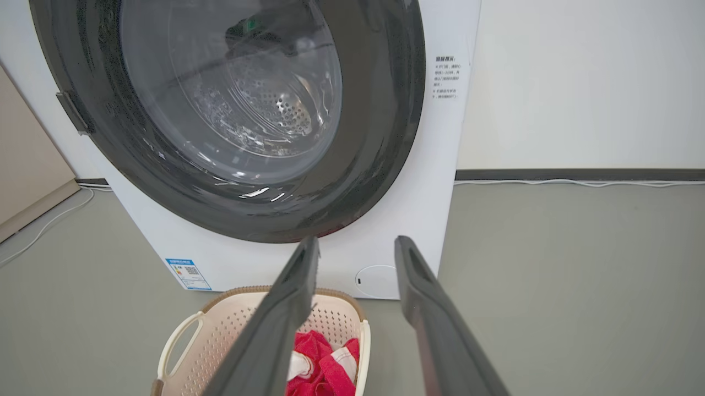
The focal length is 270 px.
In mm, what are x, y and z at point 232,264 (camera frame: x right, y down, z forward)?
(-246, 140, 551)

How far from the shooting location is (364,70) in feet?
0.968

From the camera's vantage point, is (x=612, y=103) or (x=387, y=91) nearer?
(x=387, y=91)

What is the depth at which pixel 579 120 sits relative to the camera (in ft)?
2.363

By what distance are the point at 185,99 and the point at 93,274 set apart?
688mm

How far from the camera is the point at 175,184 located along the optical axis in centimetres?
42.3

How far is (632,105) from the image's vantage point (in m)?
0.672

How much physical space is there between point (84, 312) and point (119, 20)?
69.4cm

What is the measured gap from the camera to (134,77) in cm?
35.5

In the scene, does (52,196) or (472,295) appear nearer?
(472,295)

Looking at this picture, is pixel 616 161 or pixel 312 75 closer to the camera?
pixel 312 75

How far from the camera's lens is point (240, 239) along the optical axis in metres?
0.466

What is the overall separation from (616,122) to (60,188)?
6.509 ft

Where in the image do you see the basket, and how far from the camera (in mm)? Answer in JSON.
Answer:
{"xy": [231, 319], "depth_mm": 483}

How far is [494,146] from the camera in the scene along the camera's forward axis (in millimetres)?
800

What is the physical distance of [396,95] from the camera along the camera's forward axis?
0.298 meters

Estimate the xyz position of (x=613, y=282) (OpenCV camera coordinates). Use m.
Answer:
(0.577, 0.191, 0.564)

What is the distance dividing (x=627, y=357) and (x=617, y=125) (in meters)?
0.609
